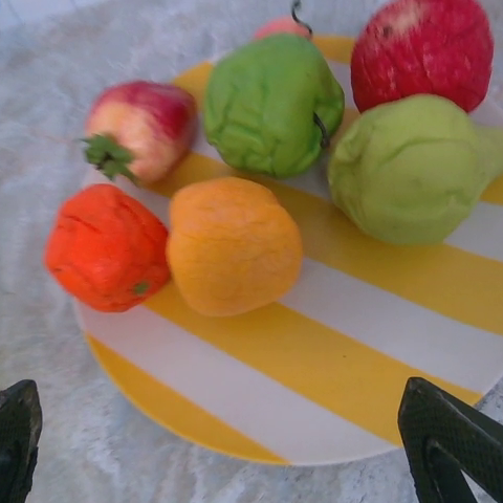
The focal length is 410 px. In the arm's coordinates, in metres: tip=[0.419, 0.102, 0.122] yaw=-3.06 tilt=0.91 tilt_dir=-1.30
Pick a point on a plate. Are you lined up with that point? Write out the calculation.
Plate: at (293, 381)
Going straight down, the gripper lands at: (274, 420)
Offset right in the picture ≈ 0.010 m
Offset up in the picture ≈ 0.016 m
Picture right, in the arm's axes = (cos(yaw), sin(yaw)) = (cos(-3.06), sin(-3.06)) = (-0.997, -0.082)
Picture up, in the arm's axes = (-sin(yaw), cos(yaw)) = (0.082, -0.997)
Move = offset right * picture right + offset up * picture up = 0.010 * (-0.997, -0.082) + 0.016 * (0.082, -0.997) = (-0.009, -0.017) m
New position = tip + move = (0.419, 0.102) + (-0.009, -0.017) = (0.410, 0.085) m
Length of the move = sqrt((-0.009)^2 + (-0.017)^2) = 0.019 m
Lined up (within 0.02 m)? 0.019 < 0.02, so yes
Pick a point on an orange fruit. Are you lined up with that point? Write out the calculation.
Orange fruit: at (235, 254)
Going straight down, the gripper lands at: (274, 420)
Offset right in the picture ≈ -0.005 m
Offset up in the picture ≈ 0.061 m
Picture right, in the arm's axes = (cos(yaw), sin(yaw)) = (cos(-3.06), sin(-3.06)) = (-0.997, -0.082)
Picture up, in the arm's axes = (-sin(yaw), cos(yaw)) = (0.082, -0.997)
Move = offset right * picture right + offset up * picture up = -0.005 * (-0.997, -0.082) + 0.061 * (0.082, -0.997) = (0.010, -0.060) m
New position = tip + move = (0.419, 0.102) + (0.010, -0.060) = (0.429, 0.042) m
Length of the move = sqrt(0.010^2 + (-0.060)^2) = 0.061 m
Lined up (within 0.02 m)? 0.061 >= 0.02, so no
